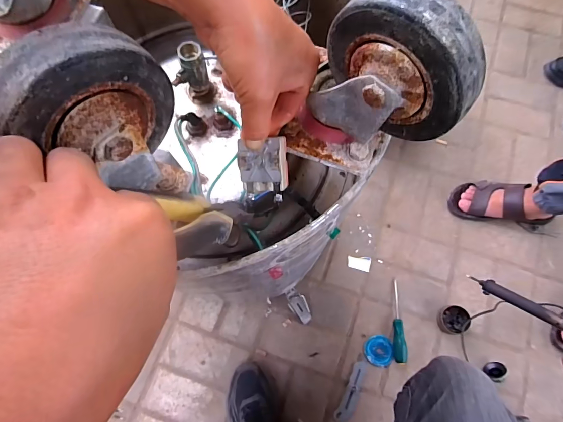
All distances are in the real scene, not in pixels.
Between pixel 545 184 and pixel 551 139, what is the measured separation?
1.025 feet

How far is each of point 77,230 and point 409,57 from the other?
0.182 metres

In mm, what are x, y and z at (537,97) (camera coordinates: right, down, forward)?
(761, -336, 1006)

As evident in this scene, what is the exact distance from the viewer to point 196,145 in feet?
1.377

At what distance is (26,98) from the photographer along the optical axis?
5.92 inches

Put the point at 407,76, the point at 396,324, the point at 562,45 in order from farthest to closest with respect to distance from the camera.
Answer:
the point at 562,45 → the point at 396,324 → the point at 407,76

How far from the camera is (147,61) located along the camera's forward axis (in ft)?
0.603

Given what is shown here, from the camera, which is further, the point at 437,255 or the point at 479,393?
the point at 437,255

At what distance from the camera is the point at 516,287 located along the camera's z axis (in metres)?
0.817

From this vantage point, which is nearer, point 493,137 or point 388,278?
point 388,278

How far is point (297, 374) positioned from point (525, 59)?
114.6 centimetres

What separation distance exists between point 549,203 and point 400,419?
596mm

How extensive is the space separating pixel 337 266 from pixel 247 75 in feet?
2.281

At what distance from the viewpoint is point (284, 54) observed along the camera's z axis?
21.4 cm

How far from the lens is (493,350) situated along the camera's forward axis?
2.511 ft

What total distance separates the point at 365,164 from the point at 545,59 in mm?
1148

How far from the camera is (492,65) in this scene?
3.467ft

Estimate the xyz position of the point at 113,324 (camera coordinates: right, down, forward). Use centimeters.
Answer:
(-5.7, 3.9, 11.5)

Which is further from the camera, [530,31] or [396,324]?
[530,31]

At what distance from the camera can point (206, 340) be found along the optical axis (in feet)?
2.599

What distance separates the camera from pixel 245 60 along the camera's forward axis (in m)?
0.202

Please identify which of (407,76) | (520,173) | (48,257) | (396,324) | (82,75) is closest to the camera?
(48,257)

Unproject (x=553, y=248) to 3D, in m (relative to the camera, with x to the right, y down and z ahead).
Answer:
(0.696, 0.097, 0.848)
